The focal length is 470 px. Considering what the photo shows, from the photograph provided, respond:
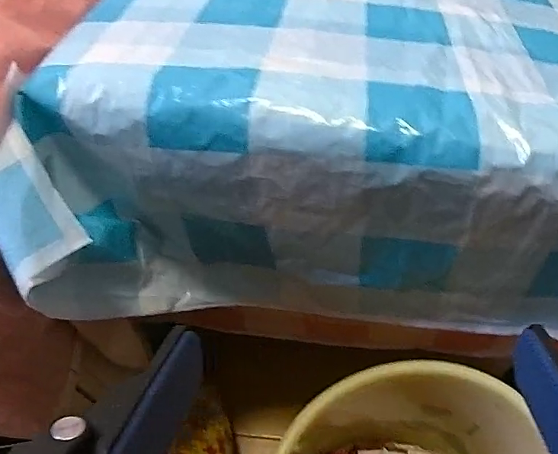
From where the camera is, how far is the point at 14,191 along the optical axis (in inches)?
8.61

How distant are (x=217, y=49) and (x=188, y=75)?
3.0cm

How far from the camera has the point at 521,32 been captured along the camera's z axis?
286 mm

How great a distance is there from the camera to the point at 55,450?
7.1 cm

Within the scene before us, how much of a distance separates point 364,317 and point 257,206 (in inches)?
5.19

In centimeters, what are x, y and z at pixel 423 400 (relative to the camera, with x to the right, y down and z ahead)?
(11.3, 14.3, 35.1)

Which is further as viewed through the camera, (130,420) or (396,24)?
(396,24)

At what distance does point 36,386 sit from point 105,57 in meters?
0.208

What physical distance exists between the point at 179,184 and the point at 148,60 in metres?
0.073

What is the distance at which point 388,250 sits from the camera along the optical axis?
0.873 ft

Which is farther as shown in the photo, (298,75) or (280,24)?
(280,24)

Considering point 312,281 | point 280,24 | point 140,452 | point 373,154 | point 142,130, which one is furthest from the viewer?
point 312,281

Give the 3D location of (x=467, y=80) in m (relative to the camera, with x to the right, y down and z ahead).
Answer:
(0.104, -0.083, 0.239)

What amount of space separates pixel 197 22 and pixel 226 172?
0.114 metres

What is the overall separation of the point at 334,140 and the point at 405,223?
62 millimetres

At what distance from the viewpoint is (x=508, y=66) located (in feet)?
0.834

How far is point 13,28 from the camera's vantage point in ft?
0.843

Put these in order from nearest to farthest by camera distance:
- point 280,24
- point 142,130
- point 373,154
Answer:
point 373,154, point 142,130, point 280,24

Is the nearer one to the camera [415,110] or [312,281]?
[415,110]

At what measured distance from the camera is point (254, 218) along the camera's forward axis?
26.7 cm

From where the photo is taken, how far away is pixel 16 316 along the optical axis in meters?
0.235

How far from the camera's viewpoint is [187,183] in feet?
0.835

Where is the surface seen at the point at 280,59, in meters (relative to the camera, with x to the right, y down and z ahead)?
(-0.001, -0.092, 0.249)
